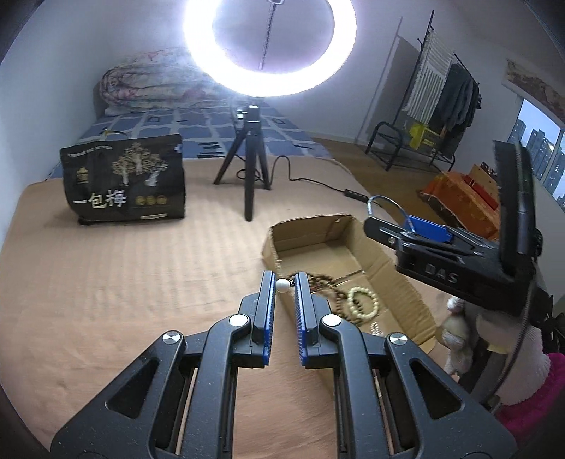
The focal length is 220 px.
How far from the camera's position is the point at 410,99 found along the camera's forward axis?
4.709 feet

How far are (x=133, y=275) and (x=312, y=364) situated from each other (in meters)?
0.293

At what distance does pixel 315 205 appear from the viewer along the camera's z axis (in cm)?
48.1

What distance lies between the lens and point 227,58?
24.7 centimetres

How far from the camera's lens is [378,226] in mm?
169

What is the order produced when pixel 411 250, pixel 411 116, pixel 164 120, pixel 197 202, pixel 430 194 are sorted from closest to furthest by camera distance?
pixel 411 250 < pixel 197 202 < pixel 164 120 < pixel 430 194 < pixel 411 116

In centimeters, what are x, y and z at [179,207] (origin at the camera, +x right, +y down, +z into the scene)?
(-17.5, -2.5, 33.9)

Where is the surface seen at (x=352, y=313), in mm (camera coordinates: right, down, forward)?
(99, 130, 280)

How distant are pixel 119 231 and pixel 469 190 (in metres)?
1.986

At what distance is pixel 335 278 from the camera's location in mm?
328

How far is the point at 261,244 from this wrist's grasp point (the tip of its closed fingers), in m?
0.232

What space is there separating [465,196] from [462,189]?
0.212 feet

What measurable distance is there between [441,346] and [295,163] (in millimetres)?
584

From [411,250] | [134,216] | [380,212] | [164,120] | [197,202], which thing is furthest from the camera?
[164,120]

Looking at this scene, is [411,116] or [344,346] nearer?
[344,346]

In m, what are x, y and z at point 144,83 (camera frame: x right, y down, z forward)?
(-0.636, -0.640, 0.694)

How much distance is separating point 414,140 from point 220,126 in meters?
1.940

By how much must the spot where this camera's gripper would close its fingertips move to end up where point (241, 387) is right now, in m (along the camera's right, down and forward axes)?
(-0.046, 0.149, 0.058)

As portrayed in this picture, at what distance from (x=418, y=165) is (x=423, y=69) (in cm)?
129.2

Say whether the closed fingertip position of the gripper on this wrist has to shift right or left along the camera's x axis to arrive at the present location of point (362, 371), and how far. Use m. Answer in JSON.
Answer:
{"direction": "right", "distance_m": 0.023}

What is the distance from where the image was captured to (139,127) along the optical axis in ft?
2.082

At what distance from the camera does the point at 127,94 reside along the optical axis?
0.678 meters

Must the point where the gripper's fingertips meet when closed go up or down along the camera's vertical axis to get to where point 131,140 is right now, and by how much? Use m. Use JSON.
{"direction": "up", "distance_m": 0.155}

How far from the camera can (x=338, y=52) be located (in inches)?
10.23

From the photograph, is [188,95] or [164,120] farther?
[188,95]

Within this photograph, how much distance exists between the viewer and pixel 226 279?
0.293m

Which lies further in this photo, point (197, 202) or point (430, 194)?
point (430, 194)
